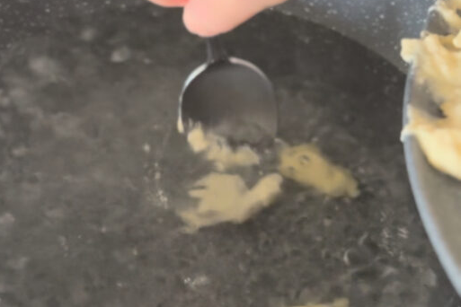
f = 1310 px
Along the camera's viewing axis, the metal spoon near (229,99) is 20 in out.
